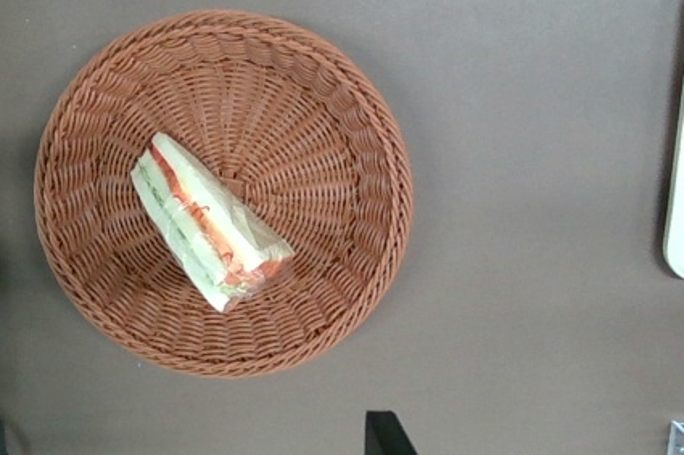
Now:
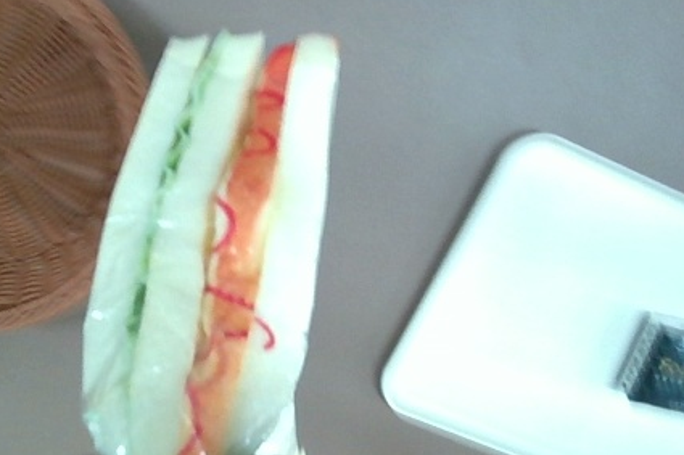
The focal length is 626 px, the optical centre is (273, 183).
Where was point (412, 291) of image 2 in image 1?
[660, 164]
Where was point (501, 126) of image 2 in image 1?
out of view
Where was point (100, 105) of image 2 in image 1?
[325, 123]
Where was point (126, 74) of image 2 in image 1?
[350, 81]
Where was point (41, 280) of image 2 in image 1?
[338, 294]
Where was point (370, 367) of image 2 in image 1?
[649, 250]
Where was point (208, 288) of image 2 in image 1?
out of view
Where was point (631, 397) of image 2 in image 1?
out of view
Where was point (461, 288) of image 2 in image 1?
out of view
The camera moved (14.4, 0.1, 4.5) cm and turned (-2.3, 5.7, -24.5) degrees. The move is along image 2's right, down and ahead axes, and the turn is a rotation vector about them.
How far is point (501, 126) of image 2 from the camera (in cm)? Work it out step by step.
Same point in image 1: out of view, so can't triangulate
Depth by eye ≈ 47.9 cm
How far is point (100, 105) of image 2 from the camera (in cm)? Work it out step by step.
Same point in image 1: (325, 123)
Lens distortion: small
Corrected for the turn = (325, 123) rotated by (2.3, -5.7, 24.5) degrees = (290, 113)
Shift in x = 290 - 100 = 190 px
Pixels from centre = 290 - 273 = 17 px
Depth = (focal length × move right - pixels from centre × move ahead) / shift = (626 × 14.4 - 17 × 4.5) / 190 = (9014.4 - 76.5) / 190 = 8937.9 / 190 = 47.0 cm
